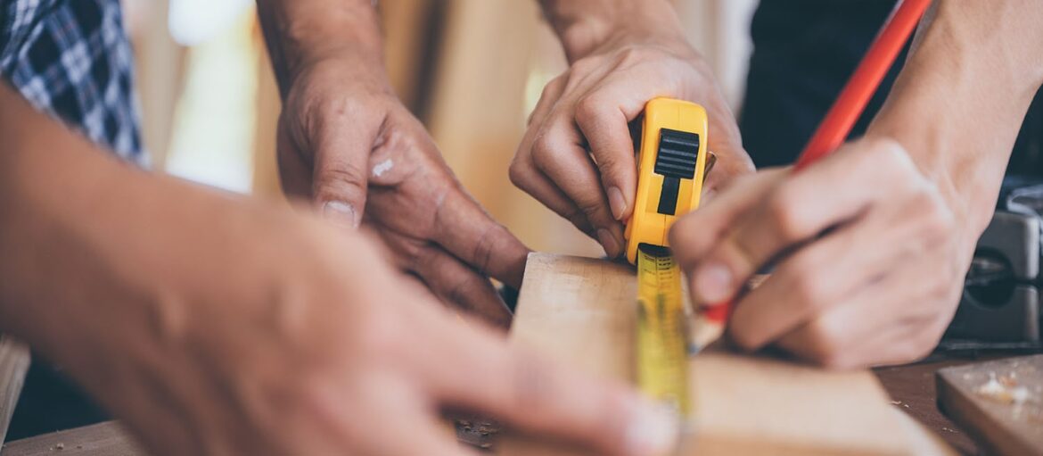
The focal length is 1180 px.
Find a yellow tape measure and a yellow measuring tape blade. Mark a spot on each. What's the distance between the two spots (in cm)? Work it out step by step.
Yellow tape measure: at (651, 242), depth ~ 48.5 cm
Yellow measuring tape blade: at (661, 330), depth ~ 40.7 cm
Gap across the image ~ 3.0 cm
Depth gap = 48.5 - 40.7 = 7.8 cm
Distance = sqrt(gap across the image**2 + depth gap**2) = sqrt(3.0**2 + 7.8**2) = 8.4 cm
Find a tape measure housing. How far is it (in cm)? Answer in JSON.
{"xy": [667, 169], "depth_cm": 48.0}
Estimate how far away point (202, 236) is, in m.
0.321
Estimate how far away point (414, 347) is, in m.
0.313
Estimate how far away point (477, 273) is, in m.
0.560
